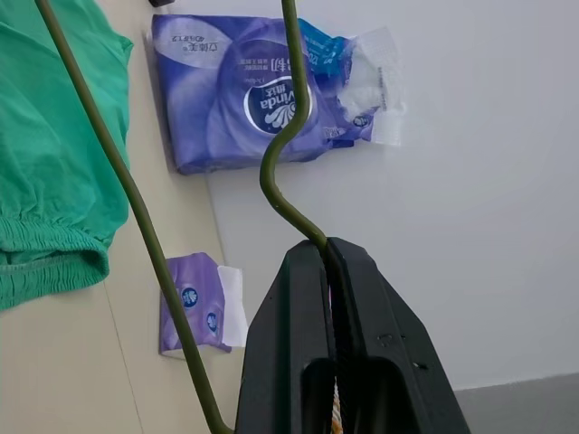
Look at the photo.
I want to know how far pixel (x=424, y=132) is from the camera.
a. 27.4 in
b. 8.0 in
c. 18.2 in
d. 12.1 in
a.
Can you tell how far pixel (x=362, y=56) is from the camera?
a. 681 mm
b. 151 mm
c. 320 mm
a.
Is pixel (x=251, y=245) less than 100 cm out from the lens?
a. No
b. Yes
b.
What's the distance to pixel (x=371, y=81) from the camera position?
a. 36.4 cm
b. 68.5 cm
b.
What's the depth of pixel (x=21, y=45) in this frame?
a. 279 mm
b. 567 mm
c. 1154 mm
a.
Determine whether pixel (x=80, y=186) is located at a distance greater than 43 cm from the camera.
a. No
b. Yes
a.
